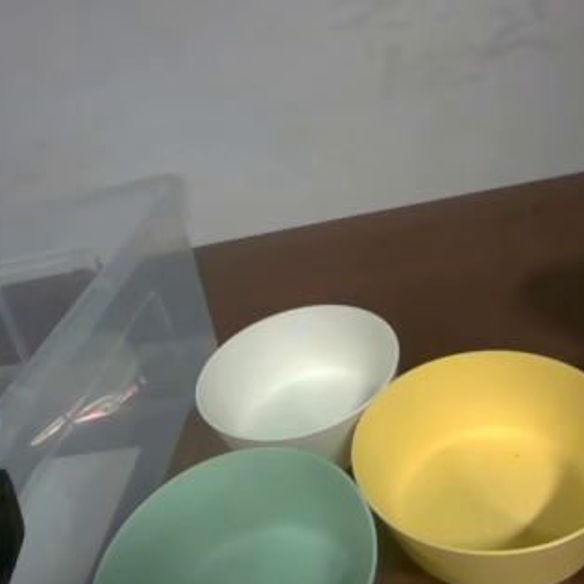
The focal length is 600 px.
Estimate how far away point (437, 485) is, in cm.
30.4
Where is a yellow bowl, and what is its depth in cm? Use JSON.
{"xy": [494, 440], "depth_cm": 31.6}
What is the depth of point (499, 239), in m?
0.512
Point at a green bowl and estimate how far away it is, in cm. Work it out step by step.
Position in the image: (244, 544)
Edge pixels: (117, 532), (374, 532)
Size in pixels = 374 - 117 = 257 px
Real size ≈ 11.5 cm
Depth = focal length × real size / size in pixels = 600 × 11.5 / 257 = 26.8 cm
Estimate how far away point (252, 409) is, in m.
0.384
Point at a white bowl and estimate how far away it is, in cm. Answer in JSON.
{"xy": [294, 377], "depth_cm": 40.2}
